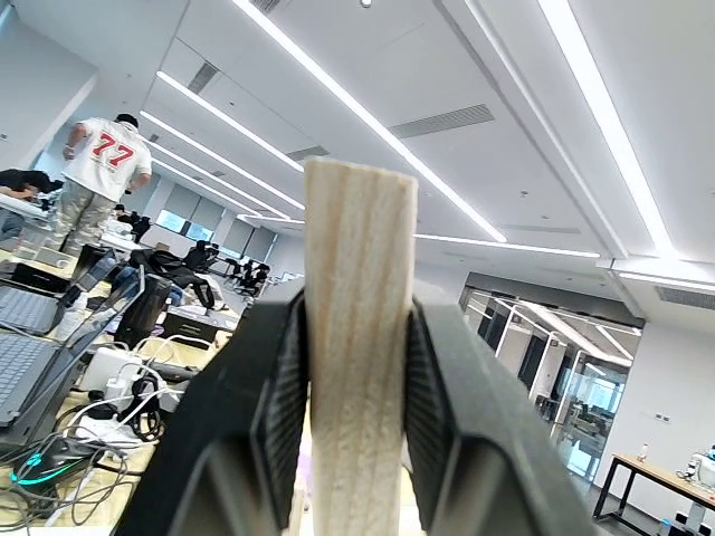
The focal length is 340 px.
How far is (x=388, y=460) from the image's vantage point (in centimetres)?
8.4

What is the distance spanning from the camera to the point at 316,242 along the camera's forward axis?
74mm

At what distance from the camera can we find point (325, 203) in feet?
0.24

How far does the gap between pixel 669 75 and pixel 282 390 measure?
2.84m

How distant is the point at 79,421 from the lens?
53.6 centimetres

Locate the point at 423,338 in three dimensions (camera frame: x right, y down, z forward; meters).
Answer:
(0.014, 0.013, 0.069)

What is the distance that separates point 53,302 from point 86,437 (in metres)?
0.71

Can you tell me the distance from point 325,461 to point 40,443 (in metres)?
0.56

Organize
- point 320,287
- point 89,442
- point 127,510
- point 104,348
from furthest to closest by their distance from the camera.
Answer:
1. point 104,348
2. point 89,442
3. point 320,287
4. point 127,510

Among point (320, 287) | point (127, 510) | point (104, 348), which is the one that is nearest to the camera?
point (127, 510)

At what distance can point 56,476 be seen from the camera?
0.41 meters

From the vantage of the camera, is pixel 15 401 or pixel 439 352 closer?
pixel 439 352

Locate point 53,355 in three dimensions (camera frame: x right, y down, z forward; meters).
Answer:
(-0.590, 0.157, 0.659)

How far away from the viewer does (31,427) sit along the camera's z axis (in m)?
0.46

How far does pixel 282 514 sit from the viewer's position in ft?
0.20

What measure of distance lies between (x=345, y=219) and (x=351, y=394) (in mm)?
41

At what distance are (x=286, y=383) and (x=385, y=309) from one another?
0.087 feet

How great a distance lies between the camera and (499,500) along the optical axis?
50mm

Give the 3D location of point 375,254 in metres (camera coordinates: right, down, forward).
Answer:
(0.005, -0.005, 0.074)

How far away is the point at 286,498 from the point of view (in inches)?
2.57

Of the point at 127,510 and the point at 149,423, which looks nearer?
the point at 127,510

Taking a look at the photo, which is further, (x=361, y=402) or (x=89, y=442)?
(x=89, y=442)
